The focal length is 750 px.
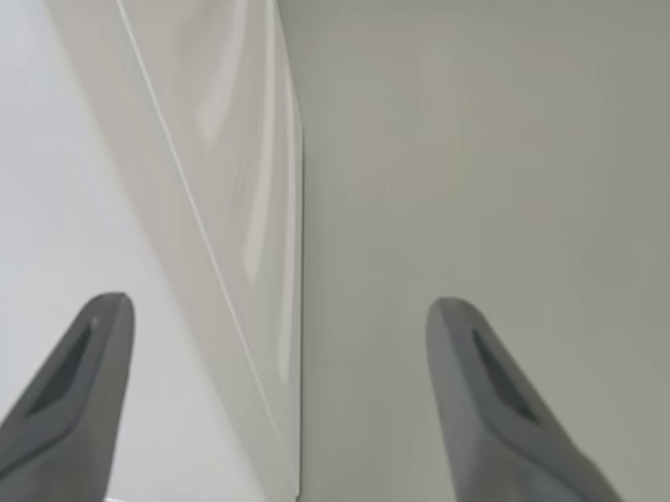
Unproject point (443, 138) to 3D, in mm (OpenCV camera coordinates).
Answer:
(99, -104, 698)

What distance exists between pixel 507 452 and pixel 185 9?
25.3cm

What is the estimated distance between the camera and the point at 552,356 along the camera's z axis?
1.705 ft

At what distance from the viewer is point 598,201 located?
24.14 inches

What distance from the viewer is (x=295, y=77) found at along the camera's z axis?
0.806m

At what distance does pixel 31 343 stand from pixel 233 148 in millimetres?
138

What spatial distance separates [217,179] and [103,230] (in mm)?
98

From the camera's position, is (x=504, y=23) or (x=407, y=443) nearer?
(x=407, y=443)

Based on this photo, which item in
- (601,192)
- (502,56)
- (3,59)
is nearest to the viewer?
(3,59)

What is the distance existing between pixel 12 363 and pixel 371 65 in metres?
0.602

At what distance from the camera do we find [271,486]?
0.375m

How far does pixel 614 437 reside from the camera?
0.474 meters

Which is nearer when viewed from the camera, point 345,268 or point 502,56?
point 345,268

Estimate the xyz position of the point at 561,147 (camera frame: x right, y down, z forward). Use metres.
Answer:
(0.194, -0.090, 0.664)

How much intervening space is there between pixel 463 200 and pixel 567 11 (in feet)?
1.033

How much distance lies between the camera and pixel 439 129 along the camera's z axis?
0.709 metres

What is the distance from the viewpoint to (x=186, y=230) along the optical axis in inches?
10.34

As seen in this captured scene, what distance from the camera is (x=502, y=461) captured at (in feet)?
0.268

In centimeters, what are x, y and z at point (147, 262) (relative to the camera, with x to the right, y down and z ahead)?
(-6.0, 0.4, 23.4)

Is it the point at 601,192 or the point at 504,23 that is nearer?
the point at 601,192

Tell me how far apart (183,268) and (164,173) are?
37mm

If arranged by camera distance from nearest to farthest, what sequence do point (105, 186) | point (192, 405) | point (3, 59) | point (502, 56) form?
point (3, 59), point (105, 186), point (192, 405), point (502, 56)

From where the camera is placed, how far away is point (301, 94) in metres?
0.785
